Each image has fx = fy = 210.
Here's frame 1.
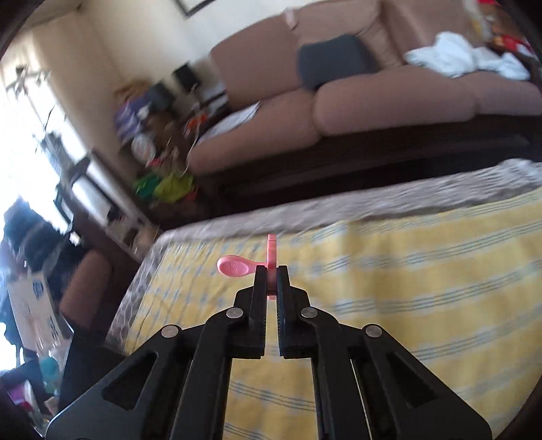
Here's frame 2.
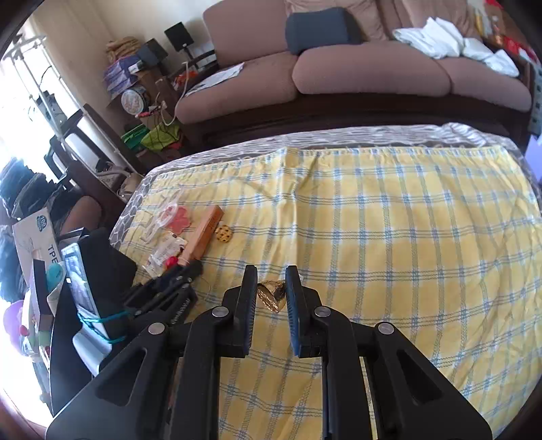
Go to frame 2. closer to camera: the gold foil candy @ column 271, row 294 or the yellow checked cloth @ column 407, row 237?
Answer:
Should be the gold foil candy.
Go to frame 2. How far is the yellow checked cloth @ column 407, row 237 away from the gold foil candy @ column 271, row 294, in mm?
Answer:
Looks like 163mm.
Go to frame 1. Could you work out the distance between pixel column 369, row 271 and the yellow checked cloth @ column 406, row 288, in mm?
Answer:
Roughly 41mm in a straight line.
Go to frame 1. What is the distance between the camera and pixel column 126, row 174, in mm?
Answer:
1413mm from the camera.
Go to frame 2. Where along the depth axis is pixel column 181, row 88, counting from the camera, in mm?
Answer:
891mm from the camera.
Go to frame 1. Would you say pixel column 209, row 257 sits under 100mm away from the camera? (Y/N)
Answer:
N
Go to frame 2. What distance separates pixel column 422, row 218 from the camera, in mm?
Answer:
Depth: 191mm.
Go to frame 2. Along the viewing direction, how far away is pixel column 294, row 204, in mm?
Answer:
It's 252mm away.
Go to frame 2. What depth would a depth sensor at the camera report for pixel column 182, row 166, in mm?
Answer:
I'd estimate 440mm.
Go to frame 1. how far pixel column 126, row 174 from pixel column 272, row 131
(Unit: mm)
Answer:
approx 1383mm
